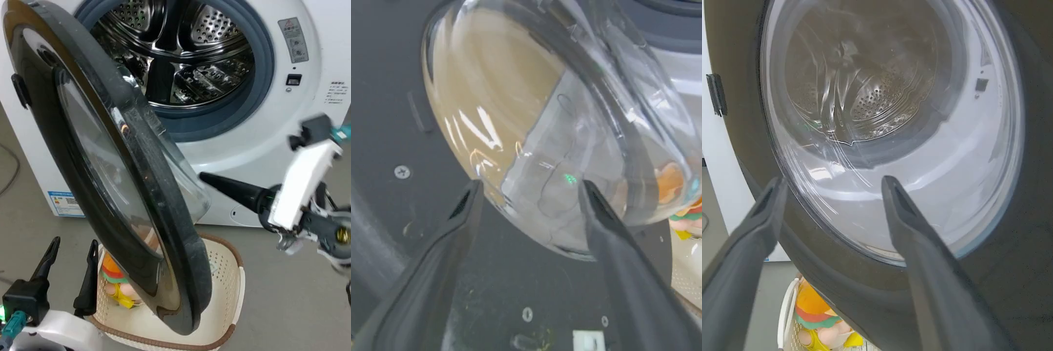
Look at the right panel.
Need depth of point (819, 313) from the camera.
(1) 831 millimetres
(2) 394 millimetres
(2)
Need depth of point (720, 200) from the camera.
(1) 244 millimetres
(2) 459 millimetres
(2)
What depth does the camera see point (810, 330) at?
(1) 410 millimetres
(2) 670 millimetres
(1)
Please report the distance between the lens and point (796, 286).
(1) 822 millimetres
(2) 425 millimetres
(2)
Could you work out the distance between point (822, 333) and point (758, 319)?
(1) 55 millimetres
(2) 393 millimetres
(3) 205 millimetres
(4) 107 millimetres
(3)
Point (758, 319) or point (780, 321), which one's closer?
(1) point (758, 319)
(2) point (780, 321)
(2)
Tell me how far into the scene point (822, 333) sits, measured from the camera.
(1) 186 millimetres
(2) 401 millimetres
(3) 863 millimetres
(2)
